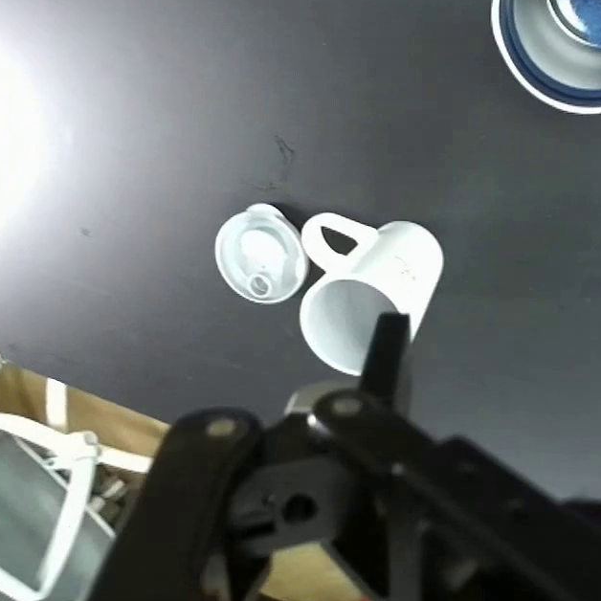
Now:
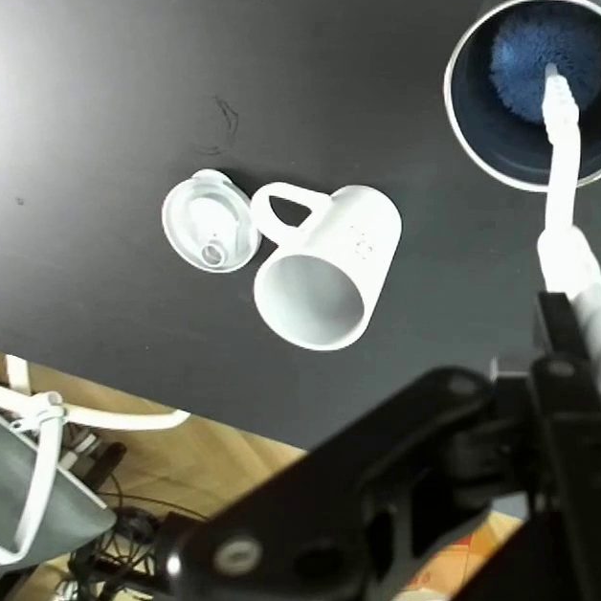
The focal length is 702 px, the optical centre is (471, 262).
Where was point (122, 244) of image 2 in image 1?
[175, 274]
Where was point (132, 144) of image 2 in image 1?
[193, 179]
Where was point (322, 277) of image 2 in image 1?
[366, 303]
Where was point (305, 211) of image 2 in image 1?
[353, 243]
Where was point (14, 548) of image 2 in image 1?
[36, 587]
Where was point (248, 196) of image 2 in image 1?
[298, 229]
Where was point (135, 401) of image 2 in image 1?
hidden
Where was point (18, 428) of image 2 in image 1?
[52, 466]
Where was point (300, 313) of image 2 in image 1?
[344, 339]
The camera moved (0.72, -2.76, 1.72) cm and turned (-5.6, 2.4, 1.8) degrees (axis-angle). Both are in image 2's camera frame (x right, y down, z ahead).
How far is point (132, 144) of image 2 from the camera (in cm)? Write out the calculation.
In image 1: (193, 179)
Lens distortion: small
Without the rotation = (193, 179) rotated by (5.6, -2.4, -1.8) degrees = (150, 116)
Parallax in y = 116 - 144 = -28 px
Pixels from centre = 116 - 262 = -146 px
Depth = (focal length * move down - pixels from centre * move ahead) / parallax = (702 * (-2.76) - (-146) * 1.72) / (-28) = (-1937.52 - (-251.12)) / (-28) = -1686.4 / (-28) = 60.2 cm
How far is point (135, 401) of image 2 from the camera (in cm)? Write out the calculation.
In image 1: hidden, so can't triangulate
Depth ~ 173.5 cm
